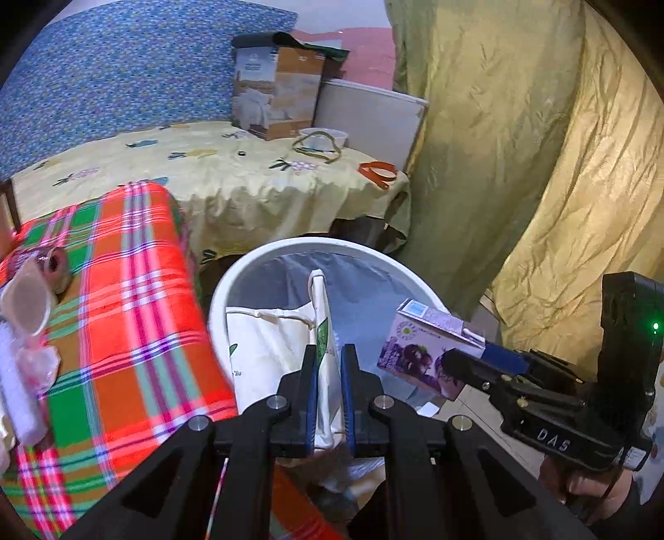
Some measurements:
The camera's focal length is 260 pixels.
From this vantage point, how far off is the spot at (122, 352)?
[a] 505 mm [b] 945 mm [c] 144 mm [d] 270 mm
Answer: [c] 144 mm
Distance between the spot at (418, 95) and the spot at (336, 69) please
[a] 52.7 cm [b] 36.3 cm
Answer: [a] 52.7 cm
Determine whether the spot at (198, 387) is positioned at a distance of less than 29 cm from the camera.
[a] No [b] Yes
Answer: [b] Yes
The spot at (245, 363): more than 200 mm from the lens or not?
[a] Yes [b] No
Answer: [b] No
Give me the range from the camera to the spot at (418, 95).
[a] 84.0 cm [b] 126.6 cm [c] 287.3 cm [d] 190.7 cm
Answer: [a] 84.0 cm
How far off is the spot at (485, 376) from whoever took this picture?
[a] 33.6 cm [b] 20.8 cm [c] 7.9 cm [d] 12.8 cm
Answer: [d] 12.8 cm
